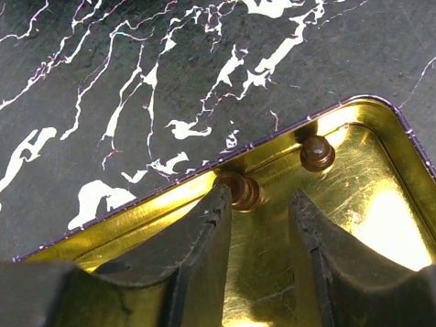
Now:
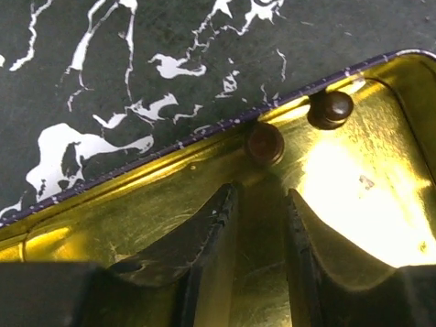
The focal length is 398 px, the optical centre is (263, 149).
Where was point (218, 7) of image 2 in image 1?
[221, 79]
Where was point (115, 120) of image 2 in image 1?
[139, 176]
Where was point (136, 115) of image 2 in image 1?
[155, 171]
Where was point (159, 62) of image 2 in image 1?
[174, 126]
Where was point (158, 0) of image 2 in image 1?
[173, 77]
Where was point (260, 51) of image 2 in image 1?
[256, 112]
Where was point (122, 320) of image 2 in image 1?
on the gripper
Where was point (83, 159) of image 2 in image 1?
[113, 209]
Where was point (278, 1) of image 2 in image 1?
[270, 70]
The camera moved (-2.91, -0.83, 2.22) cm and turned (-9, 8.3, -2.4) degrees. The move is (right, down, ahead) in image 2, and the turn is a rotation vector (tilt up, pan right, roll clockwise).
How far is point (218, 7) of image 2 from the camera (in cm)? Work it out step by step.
Same point in image 1: (221, 79)
Lens distortion: small
Corrected for the turn = (221, 79) rotated by (9, -8.3, 2.4) degrees = (163, 6)
Shift in x = 163 - 218 = -55 px
Pixels from centre = 163 - 263 = -100 px
Depth = (focal length × move right - pixels from centre × move ahead) / shift = (398 × (-2.91) - (-100) × 2.22) / (-55) = (-1158.18 - (-222)) / (-55) = -936.18 / (-55) = 17.0 cm
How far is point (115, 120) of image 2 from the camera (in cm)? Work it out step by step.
Same point in image 1: (139, 176)
Lens distortion: small
Corrected for the turn = (139, 176) rotated by (9, -8.3, 2.4) degrees = (72, 106)
Shift in x = 72 - 115 = -43 px
Pixels from centre = 72 - 263 = -191 px
Depth = (focal length × move right - pixels from centre × move ahead) / shift = (398 × (-2.91) - (-191) × 2.22) / (-43) = (-1158.18 - (-424.02)) / (-43) = -734.16 / (-43) = 17.1 cm
